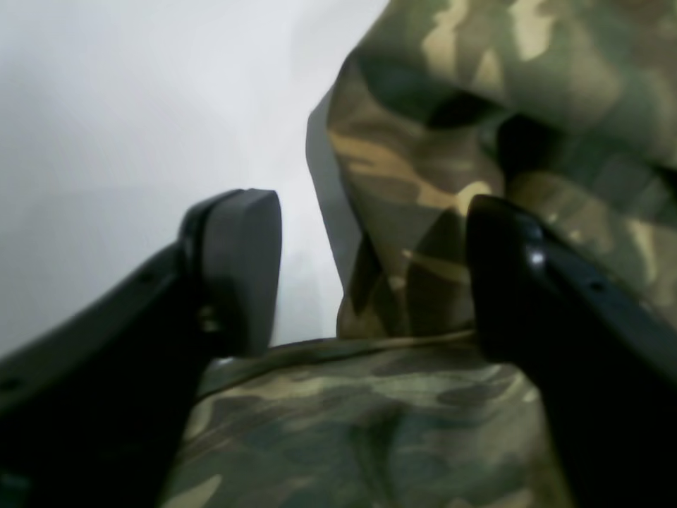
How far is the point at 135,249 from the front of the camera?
5.34 inches

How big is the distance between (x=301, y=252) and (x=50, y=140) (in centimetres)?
8.7

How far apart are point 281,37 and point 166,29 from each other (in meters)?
0.038

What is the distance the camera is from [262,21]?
141mm

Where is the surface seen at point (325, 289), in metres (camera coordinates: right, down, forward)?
(-0.005, 0.014, 0.148)

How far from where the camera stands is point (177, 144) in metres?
0.138

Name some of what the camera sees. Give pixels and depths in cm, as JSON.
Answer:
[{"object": "t-shirt", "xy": [411, 233], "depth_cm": 12.8}]

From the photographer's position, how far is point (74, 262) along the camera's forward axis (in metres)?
0.132

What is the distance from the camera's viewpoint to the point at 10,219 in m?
0.128

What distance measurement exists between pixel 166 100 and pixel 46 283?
0.071m

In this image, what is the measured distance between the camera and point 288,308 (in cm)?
14.6

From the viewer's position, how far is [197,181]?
5.49 inches

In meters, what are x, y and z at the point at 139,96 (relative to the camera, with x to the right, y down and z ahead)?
(-0.066, -0.053, 0.135)

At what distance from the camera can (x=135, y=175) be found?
13.6 centimetres
